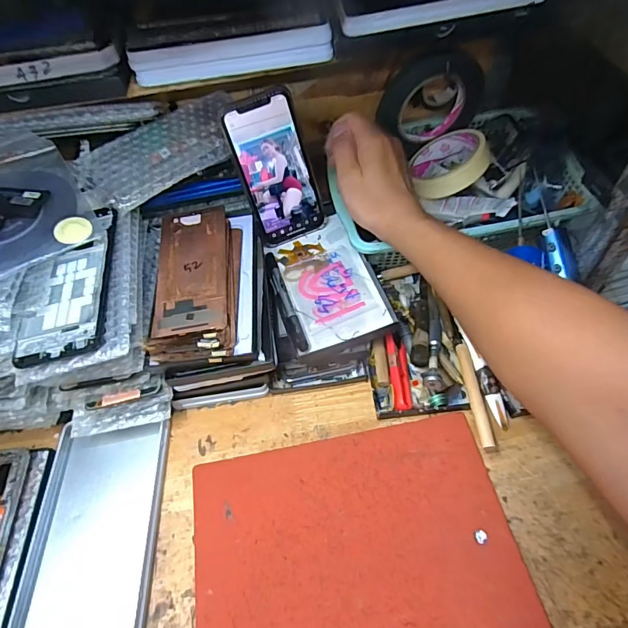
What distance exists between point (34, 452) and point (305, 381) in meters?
0.258

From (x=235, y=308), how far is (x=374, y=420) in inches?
6.62

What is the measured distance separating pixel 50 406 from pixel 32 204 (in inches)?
7.11

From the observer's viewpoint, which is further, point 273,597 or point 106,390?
point 106,390

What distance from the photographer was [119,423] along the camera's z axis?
40.6 cm

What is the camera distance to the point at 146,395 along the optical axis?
1.297 ft

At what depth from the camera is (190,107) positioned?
1.499 ft

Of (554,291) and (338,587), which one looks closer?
(554,291)

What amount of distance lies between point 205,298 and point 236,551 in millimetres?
216

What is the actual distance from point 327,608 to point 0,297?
346mm

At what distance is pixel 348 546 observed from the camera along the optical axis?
1.161ft

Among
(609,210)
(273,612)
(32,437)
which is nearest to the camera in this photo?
(273,612)

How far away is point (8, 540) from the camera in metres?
0.363

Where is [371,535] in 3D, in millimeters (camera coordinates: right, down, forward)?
(47, 179, 357)

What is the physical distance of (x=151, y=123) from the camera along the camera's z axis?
0.452m

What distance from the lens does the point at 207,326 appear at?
39.0 centimetres

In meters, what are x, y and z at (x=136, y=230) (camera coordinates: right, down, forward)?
(-0.171, -0.081, 0.427)

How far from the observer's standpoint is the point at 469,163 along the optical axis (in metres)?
0.485

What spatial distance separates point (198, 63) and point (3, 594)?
465 millimetres

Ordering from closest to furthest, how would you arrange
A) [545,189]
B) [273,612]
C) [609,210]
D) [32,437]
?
[273,612]
[609,210]
[32,437]
[545,189]

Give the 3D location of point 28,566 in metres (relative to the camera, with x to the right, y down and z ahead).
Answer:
(-0.232, 0.205, 0.360)

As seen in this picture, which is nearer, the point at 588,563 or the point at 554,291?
the point at 554,291

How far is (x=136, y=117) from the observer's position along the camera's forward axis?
0.410m
